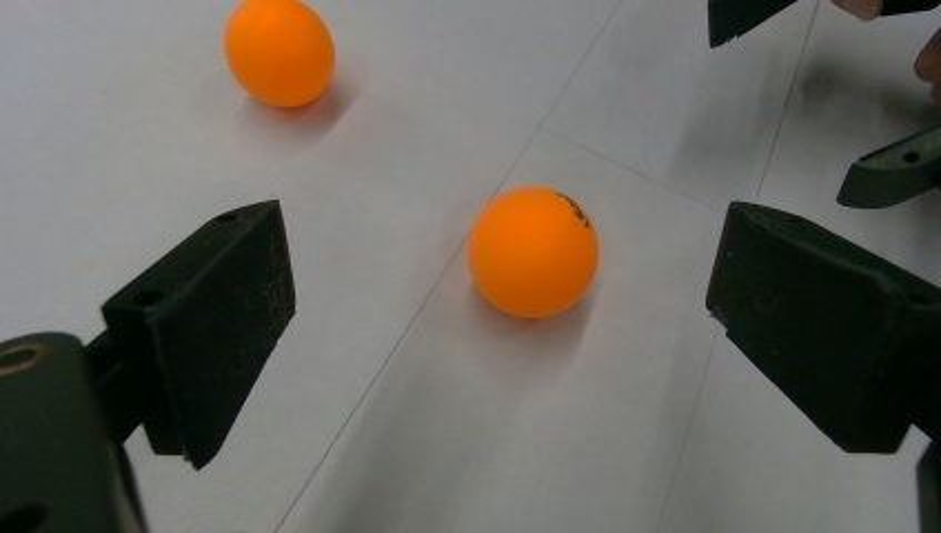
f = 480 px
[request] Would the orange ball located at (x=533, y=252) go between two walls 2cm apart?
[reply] no
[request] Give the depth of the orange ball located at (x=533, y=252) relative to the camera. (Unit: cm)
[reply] approx. 13.3cm
